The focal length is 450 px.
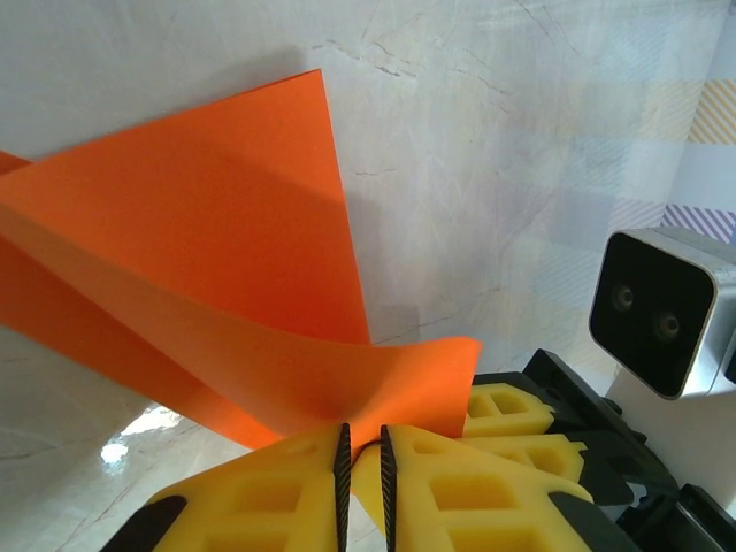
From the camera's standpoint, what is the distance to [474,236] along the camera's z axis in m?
0.182

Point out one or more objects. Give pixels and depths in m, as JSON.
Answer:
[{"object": "orange paper", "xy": [206, 265], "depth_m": 0.088}]

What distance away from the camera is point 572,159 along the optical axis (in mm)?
249

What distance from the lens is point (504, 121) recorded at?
177 mm

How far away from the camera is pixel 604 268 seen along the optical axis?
149 millimetres

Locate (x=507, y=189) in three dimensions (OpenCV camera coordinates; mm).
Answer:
(63, -38, 195)

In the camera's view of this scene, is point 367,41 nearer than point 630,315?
Yes

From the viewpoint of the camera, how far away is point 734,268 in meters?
0.116

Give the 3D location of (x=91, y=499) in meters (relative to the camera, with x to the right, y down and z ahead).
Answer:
(-0.052, 0.043, 0.086)

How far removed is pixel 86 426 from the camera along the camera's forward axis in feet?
0.269

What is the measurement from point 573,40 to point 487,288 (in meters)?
0.123

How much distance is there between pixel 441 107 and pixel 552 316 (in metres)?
0.204

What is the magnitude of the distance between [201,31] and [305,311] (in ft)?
0.210

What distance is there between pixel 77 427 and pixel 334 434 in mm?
46

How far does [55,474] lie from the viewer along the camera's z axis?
0.262 feet

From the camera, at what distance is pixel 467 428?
0.134 m

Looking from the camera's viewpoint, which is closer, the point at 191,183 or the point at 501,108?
the point at 191,183

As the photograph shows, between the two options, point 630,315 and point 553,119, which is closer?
point 630,315
